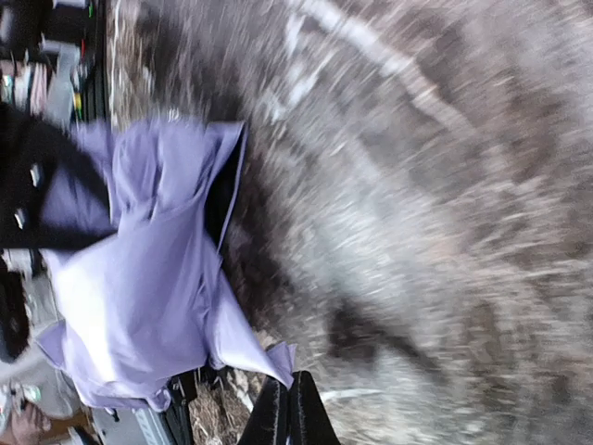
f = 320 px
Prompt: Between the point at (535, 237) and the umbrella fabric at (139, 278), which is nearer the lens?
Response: the point at (535, 237)

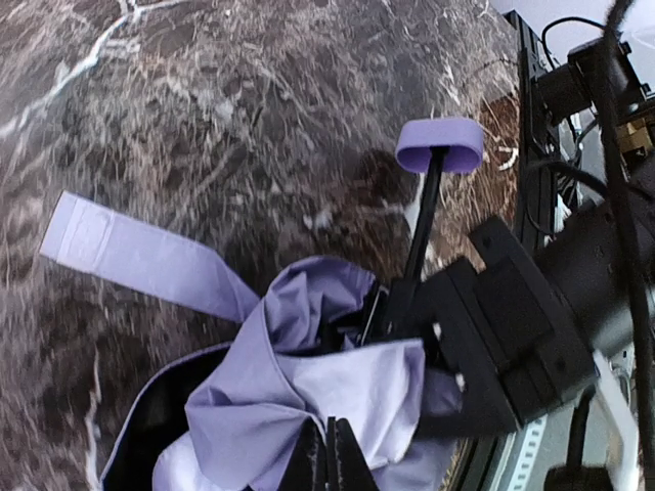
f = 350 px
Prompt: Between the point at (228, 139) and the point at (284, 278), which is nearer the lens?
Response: the point at (284, 278)

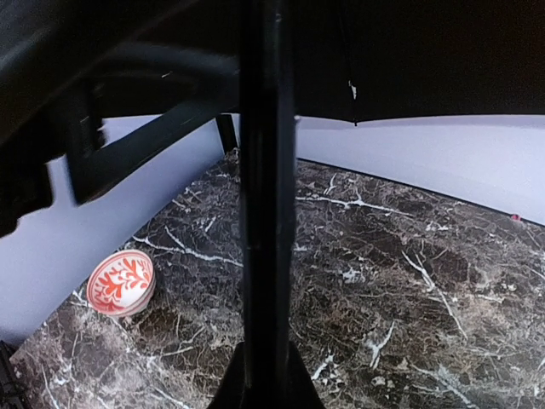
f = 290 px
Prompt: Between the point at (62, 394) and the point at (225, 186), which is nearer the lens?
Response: the point at (62, 394)

